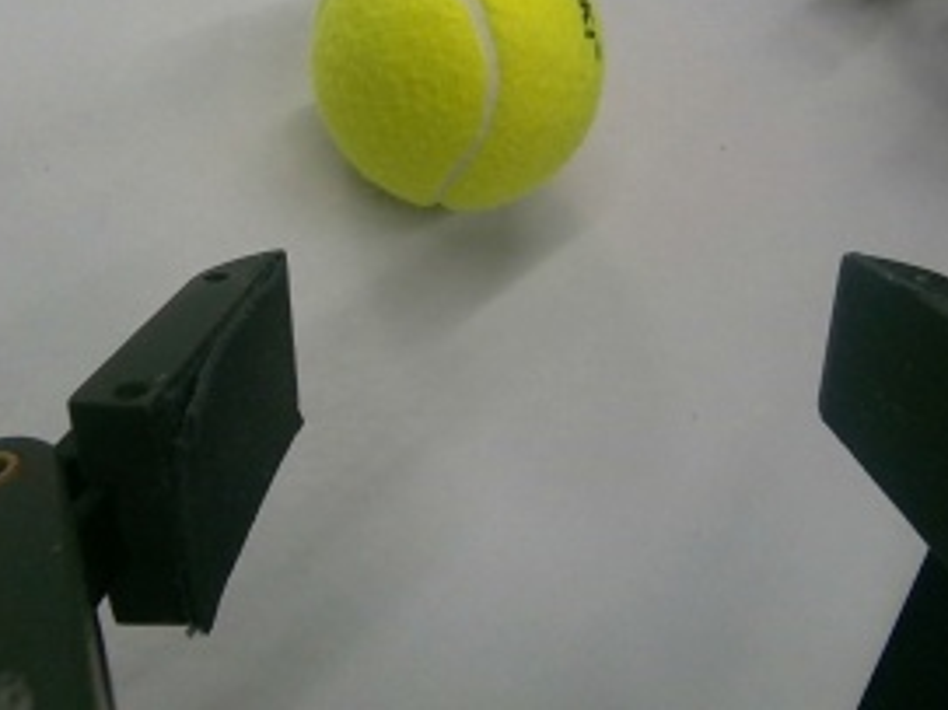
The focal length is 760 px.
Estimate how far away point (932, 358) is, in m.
0.083
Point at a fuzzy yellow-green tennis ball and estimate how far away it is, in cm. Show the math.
Pixel: (460, 36)
Edges: (313, 57), (599, 57)
Apparent size = 599 - 313 = 286 px
Real size ~ 6.0 cm
Distance = focal length * real size / apparent size = 760 * 6.0 / 286 = 15.9 cm
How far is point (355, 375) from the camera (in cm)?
16.9
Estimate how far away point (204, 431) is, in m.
0.072
